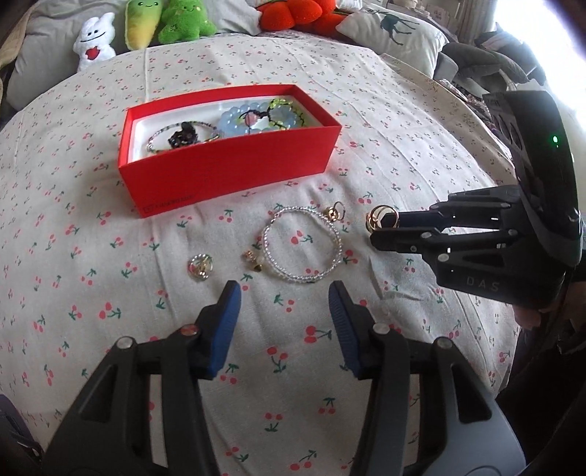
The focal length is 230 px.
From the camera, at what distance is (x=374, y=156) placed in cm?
24.3

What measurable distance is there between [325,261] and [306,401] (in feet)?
0.327

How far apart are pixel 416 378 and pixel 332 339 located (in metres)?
0.072

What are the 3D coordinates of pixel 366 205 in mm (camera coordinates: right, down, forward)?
(77, -24, 199)

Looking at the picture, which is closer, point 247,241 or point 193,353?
point 193,353

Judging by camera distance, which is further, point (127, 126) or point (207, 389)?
point (127, 126)

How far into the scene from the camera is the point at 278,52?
362 millimetres

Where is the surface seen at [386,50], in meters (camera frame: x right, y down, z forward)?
(0.367, -0.640, 0.545)

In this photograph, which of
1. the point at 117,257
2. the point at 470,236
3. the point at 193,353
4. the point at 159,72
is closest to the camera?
the point at 193,353

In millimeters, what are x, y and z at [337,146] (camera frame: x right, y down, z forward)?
(64, -99, 245)

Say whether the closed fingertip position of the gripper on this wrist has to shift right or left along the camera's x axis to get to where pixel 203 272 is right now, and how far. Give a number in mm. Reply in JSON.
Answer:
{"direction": "left", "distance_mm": 54}

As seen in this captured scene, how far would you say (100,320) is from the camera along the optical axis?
0.351ft

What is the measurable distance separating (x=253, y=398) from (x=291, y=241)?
0.113 m

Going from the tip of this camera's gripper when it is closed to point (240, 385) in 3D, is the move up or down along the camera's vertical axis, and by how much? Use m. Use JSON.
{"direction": "down", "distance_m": 0.055}

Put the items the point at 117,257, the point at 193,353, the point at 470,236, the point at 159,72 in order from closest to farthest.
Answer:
the point at 193,353, the point at 470,236, the point at 117,257, the point at 159,72

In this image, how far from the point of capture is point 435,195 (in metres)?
0.230

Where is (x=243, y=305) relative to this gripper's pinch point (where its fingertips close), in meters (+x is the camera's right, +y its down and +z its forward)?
(-0.025, 0.013, 0.007)

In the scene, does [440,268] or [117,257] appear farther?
[117,257]

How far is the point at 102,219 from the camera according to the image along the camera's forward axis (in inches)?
5.62

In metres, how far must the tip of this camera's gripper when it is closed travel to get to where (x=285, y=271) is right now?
0.024

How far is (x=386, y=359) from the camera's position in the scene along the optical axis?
0.060m

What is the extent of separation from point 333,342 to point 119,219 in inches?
7.24

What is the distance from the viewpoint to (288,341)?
12.7 cm

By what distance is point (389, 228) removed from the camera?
6.09 inches

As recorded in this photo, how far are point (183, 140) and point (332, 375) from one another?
0.191m

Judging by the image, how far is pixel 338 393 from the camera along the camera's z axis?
0.107 meters

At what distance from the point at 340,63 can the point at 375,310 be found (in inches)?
20.17
